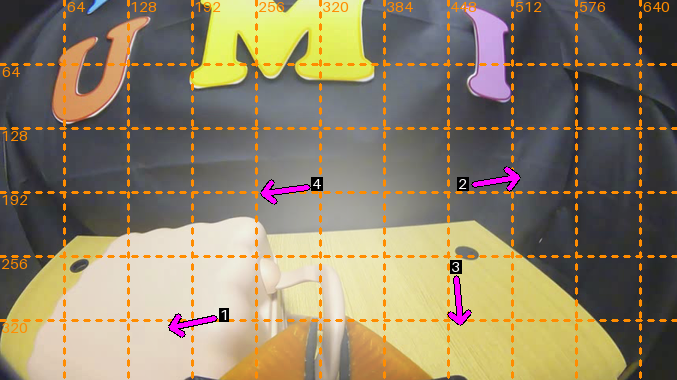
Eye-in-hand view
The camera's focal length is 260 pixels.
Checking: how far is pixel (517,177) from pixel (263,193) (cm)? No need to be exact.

61cm.

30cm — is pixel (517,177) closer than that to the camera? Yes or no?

No.

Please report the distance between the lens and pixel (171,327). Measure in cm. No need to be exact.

10cm.

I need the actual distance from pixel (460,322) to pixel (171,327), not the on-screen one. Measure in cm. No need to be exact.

32cm.

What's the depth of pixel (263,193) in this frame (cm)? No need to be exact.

43cm.

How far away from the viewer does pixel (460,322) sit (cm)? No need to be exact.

25cm.

